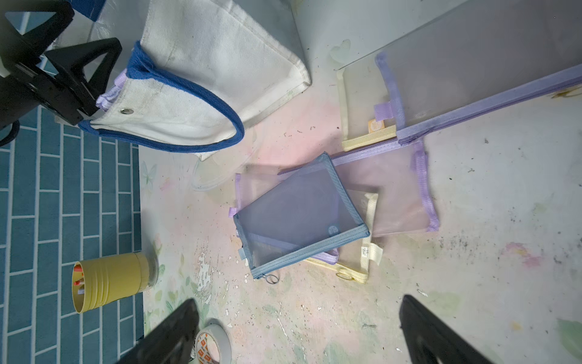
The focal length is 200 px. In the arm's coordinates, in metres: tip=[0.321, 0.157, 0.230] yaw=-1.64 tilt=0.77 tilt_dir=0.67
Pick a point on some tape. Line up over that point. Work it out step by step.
Tape: pixel (213, 338)
Going straight down, the gripper lands at: (383, 240)
Error right in the image ≈ -0.334 m
Error up in the image ≈ -0.215 m
Image right, in the arm's axes = (cos(yaw), sin(yaw)) = (cos(-1.64), sin(-1.64)) = (-0.069, -0.998)
Image up, in the arm's axes = (-sin(yaw), cos(yaw)) = (0.998, -0.069)
Move = error right × image right + error up × image up = -0.334 × (-0.069, -0.998) + (-0.215) × (0.998, -0.069) = (-0.192, 0.348) m
Target = tip + move = (0.321, 0.157) + (-0.192, 0.348) = (0.129, 0.505) m
Distance to move = √((-0.192)² + 0.348²) = 0.397 m
Lined up to begin with (within 0.02 m)? 0.397 ≥ 0.02, so no
